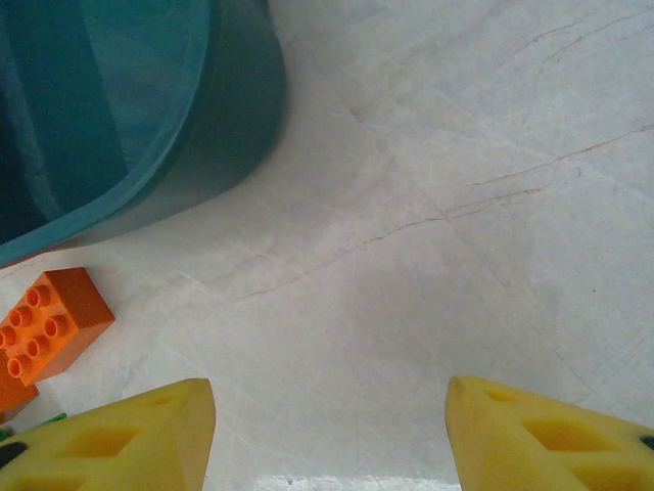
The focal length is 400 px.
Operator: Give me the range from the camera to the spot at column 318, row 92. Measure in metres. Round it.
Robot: About 0.14 m
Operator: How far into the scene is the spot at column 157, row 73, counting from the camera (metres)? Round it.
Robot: About 0.17 m
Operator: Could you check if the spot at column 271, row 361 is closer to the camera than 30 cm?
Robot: Yes
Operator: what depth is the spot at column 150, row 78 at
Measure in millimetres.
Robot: About 167 mm
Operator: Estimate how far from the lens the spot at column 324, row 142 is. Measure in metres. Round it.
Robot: About 0.15 m
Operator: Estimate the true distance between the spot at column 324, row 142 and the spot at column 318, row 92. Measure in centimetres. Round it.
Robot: About 2 cm
